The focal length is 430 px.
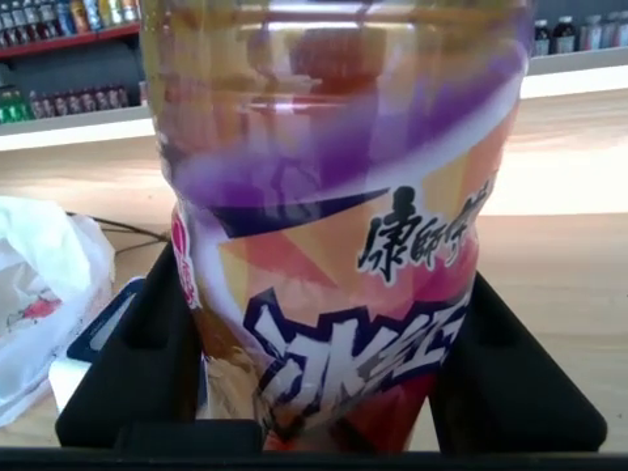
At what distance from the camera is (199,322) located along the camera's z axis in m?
0.084

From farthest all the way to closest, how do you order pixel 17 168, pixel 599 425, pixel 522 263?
pixel 17 168 > pixel 522 263 > pixel 599 425

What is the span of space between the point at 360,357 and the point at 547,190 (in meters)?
0.497

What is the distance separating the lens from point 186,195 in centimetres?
6.9

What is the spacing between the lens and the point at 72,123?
0.498 meters

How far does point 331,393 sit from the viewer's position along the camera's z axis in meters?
0.079

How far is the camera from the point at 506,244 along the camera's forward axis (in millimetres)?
468

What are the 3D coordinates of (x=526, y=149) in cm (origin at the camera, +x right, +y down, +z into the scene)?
(22.6, -9.2, 48.2)

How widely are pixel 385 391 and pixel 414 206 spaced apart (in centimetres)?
3.8

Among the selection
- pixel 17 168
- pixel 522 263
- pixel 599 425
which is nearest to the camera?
pixel 599 425

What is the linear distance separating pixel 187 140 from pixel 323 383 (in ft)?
0.157

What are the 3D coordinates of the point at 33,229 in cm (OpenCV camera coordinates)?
(-31.1, -0.6, 44.9)

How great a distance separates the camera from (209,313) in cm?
7.8

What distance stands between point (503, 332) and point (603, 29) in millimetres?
1783

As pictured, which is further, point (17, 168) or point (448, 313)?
point (17, 168)

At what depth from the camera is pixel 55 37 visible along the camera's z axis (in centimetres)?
169.6

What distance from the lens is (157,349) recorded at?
0.259 feet

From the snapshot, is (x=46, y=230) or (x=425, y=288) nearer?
(x=425, y=288)

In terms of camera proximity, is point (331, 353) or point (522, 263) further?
point (522, 263)

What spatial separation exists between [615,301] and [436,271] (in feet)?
1.235

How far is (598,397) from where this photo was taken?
29.3cm

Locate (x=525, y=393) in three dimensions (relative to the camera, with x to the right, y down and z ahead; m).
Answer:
(0.034, 0.026, 0.074)

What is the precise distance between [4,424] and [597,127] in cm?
59.3
